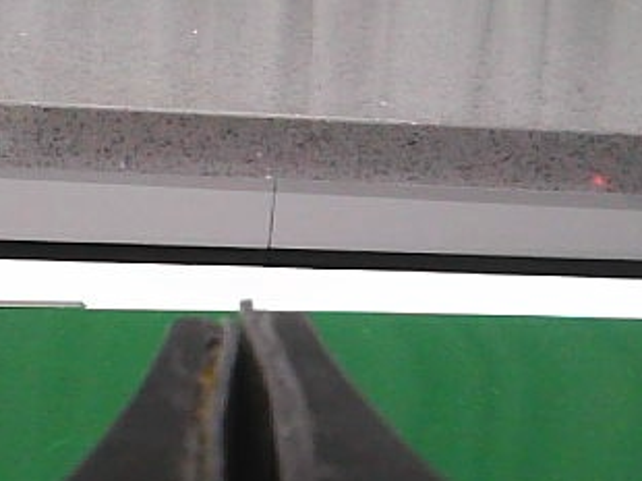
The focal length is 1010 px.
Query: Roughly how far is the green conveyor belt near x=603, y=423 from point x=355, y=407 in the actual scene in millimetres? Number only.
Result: 290
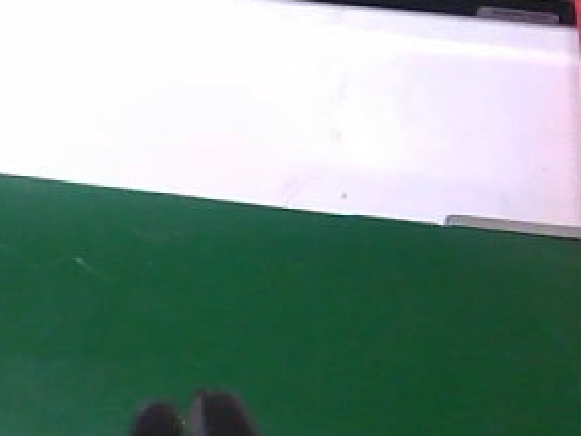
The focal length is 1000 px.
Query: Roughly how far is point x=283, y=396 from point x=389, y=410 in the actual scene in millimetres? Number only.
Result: 33
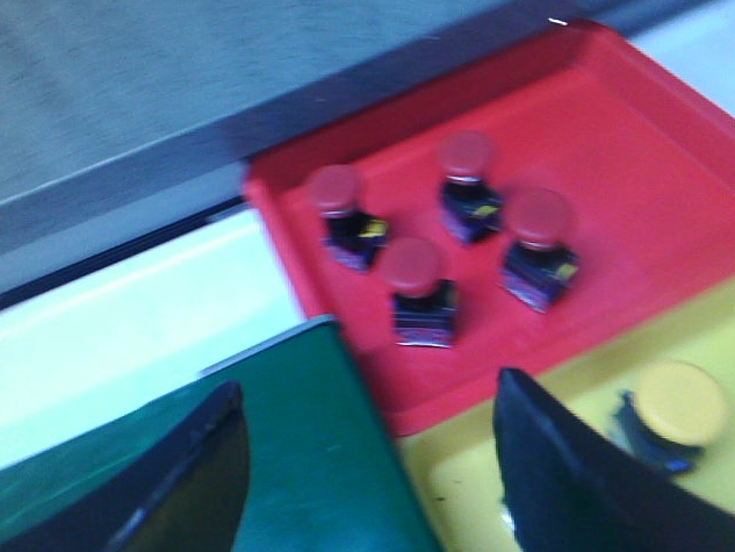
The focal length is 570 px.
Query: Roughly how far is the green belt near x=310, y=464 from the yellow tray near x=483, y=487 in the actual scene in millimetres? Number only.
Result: 106
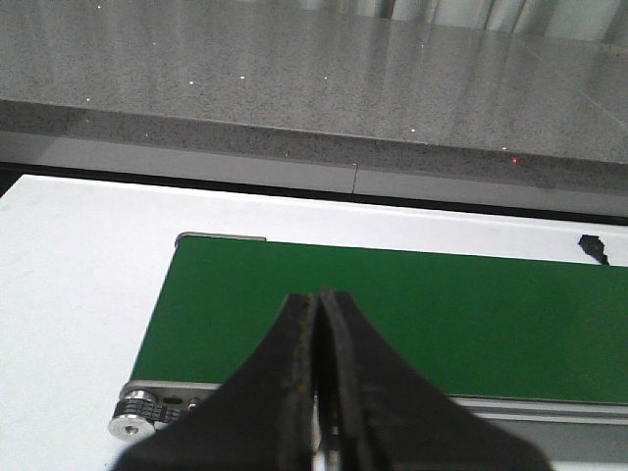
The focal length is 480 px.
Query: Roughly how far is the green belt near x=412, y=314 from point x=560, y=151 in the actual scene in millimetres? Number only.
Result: 346
